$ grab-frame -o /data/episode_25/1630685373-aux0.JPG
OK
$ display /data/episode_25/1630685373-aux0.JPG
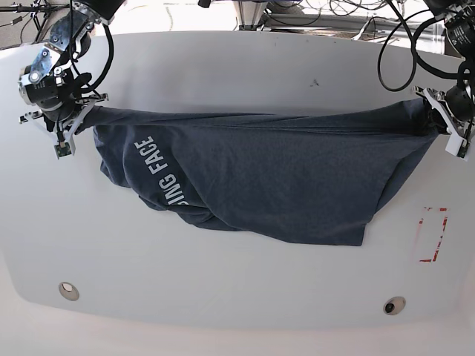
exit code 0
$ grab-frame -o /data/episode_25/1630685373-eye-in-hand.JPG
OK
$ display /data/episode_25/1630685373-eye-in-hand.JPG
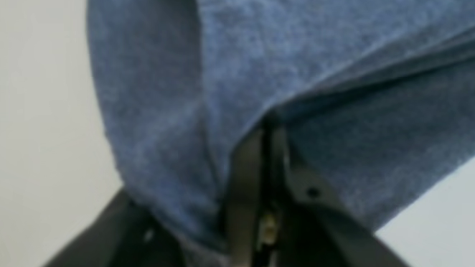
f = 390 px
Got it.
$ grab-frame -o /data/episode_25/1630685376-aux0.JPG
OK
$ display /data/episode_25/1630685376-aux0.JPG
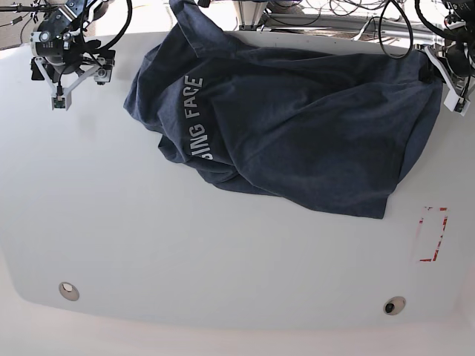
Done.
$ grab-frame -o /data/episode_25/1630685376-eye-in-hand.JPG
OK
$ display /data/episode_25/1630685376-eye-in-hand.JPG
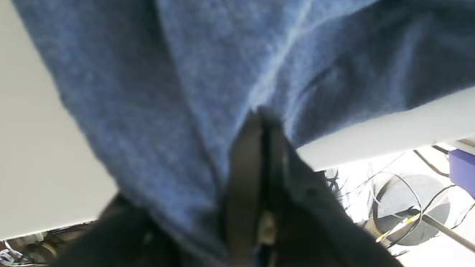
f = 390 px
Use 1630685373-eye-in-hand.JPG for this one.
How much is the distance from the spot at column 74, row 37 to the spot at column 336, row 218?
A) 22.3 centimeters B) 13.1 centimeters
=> A
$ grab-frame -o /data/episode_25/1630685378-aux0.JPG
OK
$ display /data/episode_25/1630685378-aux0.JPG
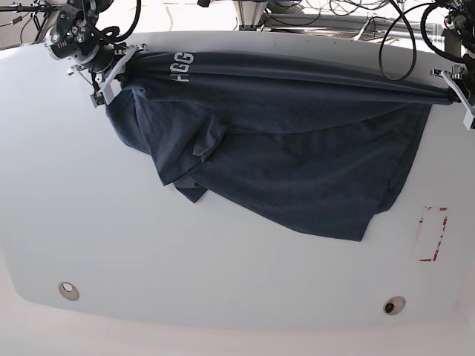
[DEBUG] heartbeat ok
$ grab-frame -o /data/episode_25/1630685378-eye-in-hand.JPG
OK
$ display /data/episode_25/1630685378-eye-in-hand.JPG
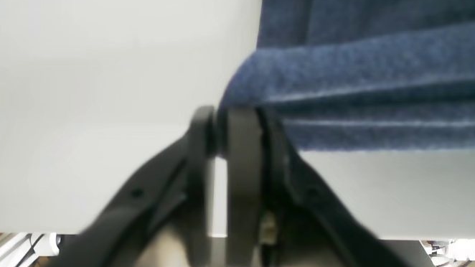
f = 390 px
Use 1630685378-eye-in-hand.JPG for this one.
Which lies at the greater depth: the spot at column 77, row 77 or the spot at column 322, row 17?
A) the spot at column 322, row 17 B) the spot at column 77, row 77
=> B
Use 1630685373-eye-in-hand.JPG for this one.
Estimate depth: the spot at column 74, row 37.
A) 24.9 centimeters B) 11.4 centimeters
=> A
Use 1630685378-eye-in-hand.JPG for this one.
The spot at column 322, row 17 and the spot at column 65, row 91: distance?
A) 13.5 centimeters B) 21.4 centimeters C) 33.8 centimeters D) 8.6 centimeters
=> A
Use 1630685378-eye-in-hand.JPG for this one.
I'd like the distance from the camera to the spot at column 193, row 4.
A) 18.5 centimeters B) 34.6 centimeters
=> A
